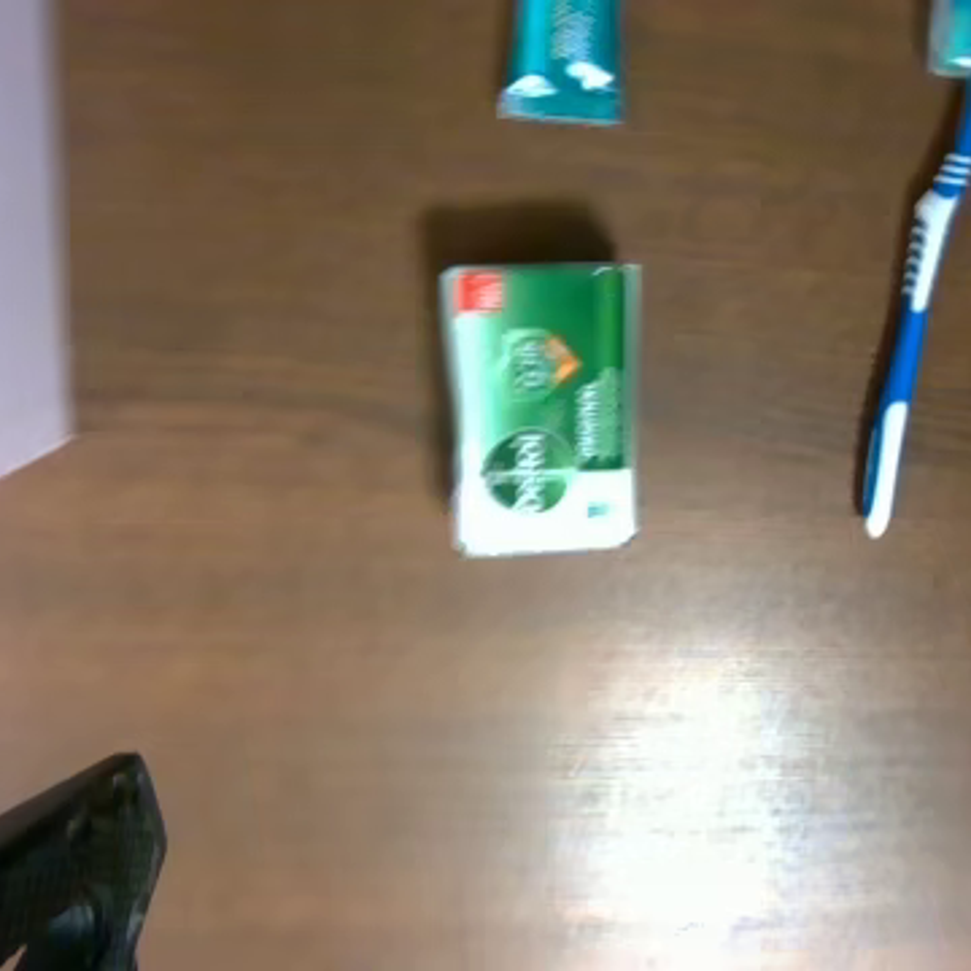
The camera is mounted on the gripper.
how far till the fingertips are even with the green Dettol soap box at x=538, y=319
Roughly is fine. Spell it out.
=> eighteen centimetres
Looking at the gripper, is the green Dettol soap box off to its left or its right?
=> left
